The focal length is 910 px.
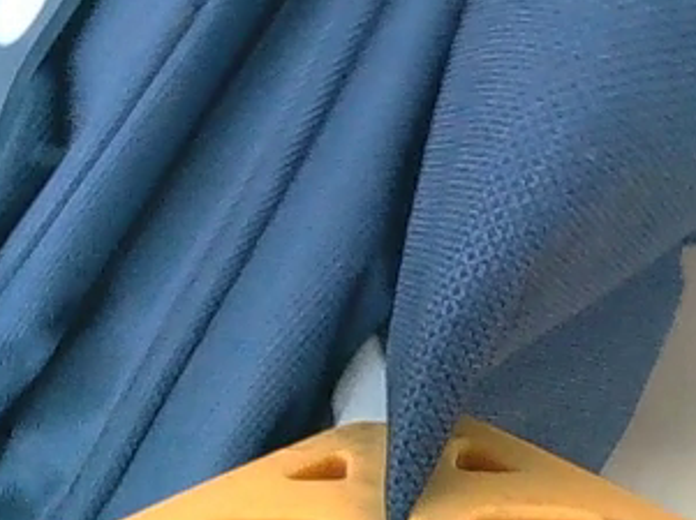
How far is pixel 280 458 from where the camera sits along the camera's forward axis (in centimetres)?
8.5

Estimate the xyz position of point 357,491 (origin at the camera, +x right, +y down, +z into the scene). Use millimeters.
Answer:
(1, 19, 79)

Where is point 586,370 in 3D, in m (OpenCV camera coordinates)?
(0.031, 0.014, 0.120)

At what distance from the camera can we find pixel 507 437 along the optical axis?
8.9 centimetres

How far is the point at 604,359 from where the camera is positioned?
12.2 centimetres

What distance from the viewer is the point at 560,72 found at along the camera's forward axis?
7.8cm

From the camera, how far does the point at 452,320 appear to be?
0.075m

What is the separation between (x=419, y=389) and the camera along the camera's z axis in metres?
0.076

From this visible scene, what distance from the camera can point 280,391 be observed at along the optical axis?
10.9 centimetres

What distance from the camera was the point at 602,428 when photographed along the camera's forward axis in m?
0.132

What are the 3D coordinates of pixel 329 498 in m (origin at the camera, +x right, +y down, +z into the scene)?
(-0.001, 0.019, 0.078)

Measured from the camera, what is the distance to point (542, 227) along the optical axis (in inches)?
2.97
